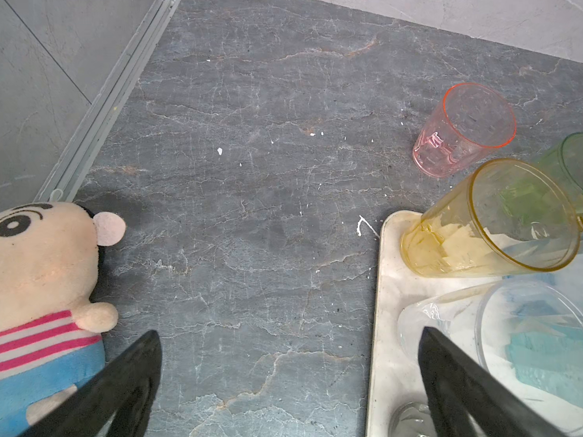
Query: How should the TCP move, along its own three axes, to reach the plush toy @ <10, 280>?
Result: left: 21.4 centimeters; down: 5.4 centimeters; forward: 9.1 centimeters
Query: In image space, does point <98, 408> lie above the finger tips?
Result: no
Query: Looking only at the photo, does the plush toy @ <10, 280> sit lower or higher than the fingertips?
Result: higher
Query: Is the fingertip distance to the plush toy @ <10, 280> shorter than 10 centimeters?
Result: no
